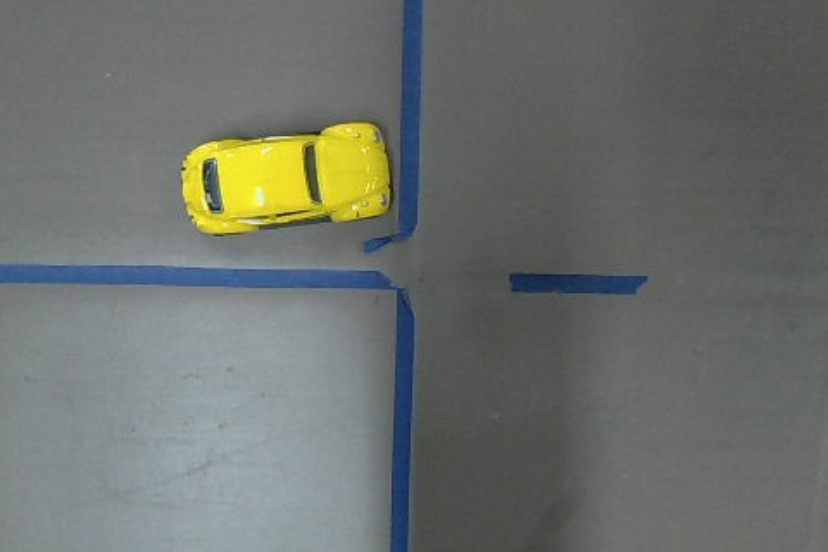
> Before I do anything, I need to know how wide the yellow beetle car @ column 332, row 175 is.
4.2 cm
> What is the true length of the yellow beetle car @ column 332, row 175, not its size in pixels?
10.4 cm
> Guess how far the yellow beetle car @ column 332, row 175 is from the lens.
39.6 cm
